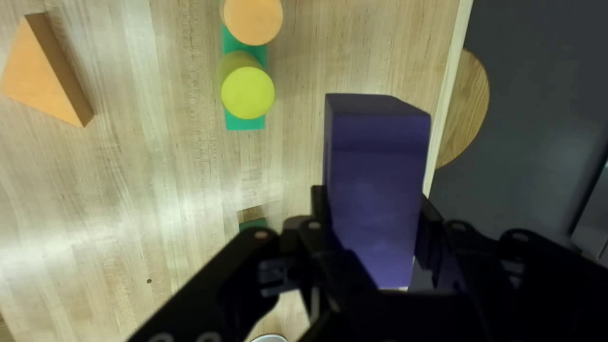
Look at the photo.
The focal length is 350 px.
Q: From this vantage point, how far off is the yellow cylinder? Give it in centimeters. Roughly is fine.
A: 25 centimeters
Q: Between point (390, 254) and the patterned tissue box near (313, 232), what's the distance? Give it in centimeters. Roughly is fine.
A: not visible
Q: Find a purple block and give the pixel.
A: (377, 190)
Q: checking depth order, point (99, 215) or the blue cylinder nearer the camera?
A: blue cylinder not found
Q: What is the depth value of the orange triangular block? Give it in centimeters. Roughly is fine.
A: 31 centimeters
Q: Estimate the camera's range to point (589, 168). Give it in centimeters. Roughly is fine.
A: 212 centimeters
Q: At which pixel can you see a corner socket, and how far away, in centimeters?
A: not in the image
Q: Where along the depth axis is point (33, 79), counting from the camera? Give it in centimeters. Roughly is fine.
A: 31 centimeters
